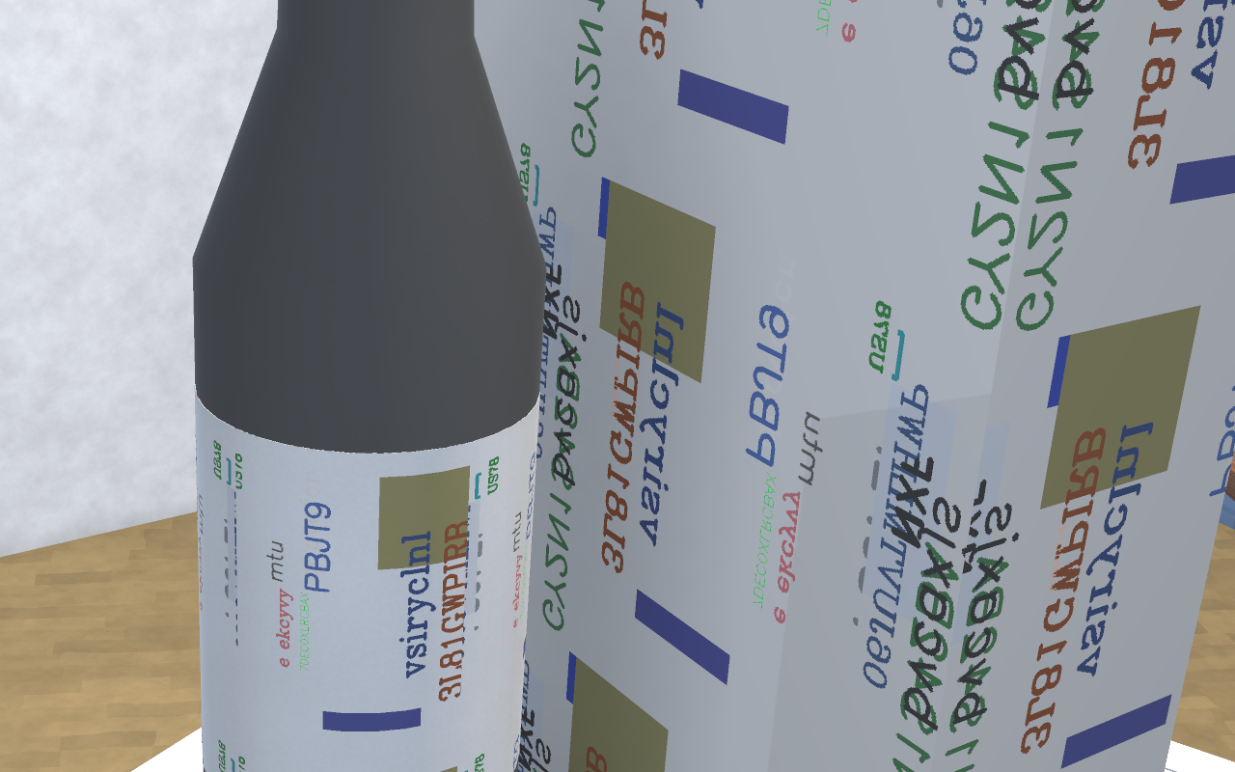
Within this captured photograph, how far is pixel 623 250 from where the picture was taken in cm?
32.7

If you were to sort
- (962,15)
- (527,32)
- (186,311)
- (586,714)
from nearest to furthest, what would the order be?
1. (962,15)
2. (527,32)
3. (586,714)
4. (186,311)

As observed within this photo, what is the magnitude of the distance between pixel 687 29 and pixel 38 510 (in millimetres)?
3204

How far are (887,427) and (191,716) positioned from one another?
2.720 metres

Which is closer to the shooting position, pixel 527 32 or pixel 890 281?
pixel 890 281

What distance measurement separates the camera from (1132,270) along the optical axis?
26.8 centimetres

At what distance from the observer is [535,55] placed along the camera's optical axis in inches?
13.36

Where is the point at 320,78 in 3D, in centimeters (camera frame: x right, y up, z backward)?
(-4.6, 4.8, -27.8)

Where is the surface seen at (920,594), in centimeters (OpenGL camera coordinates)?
(4.7, -3.3, -27.8)

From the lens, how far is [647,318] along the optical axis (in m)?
0.324

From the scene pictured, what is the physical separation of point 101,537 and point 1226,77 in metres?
3.317

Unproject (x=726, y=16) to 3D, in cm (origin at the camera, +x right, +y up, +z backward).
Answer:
(1.8, 6.1, -29.2)

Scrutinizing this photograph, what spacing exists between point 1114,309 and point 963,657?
5.8 centimetres

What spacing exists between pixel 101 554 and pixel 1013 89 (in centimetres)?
326.2

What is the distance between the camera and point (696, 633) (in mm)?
328

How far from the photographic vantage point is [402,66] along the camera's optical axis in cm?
27.8

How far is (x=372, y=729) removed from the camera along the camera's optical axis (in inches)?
12.07

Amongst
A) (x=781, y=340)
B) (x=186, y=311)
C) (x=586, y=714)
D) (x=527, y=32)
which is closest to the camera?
(x=781, y=340)

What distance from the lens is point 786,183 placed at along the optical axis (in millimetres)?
287

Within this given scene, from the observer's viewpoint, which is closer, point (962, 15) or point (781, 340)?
point (962, 15)

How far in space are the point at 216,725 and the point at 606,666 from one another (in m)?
0.078

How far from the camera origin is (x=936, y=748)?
0.281 metres

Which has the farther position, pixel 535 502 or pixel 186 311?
pixel 186 311
